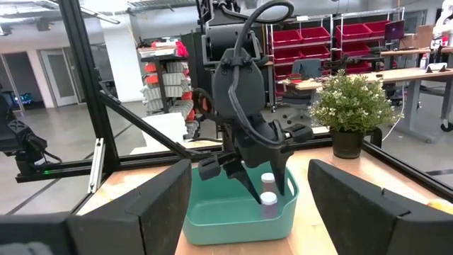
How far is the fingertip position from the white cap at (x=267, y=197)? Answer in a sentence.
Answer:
The Euclidean distance from the gripper fingertips to the white cap at (x=267, y=197) is 280 mm.
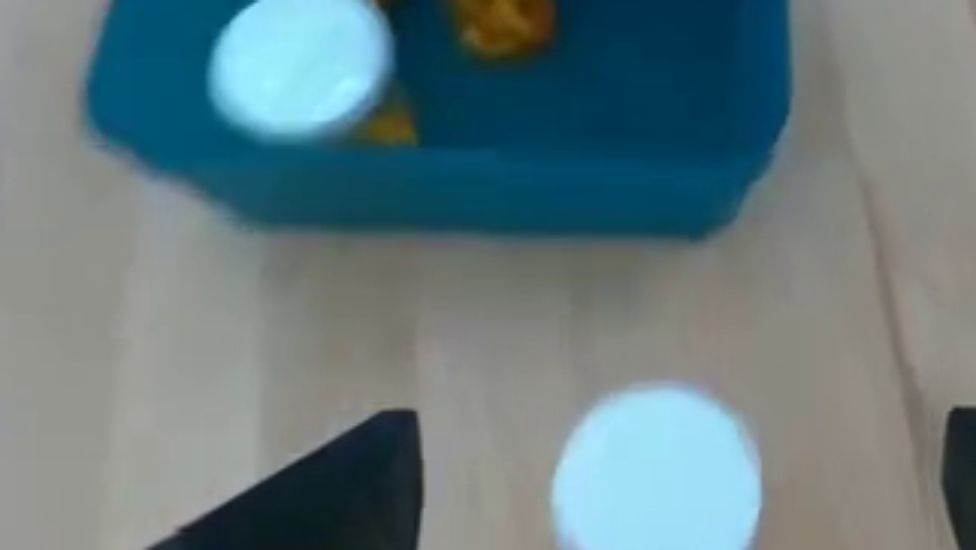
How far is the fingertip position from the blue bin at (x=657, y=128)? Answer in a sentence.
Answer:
The Euclidean distance from the gripper fingertips to the blue bin at (x=657, y=128) is 215 mm.
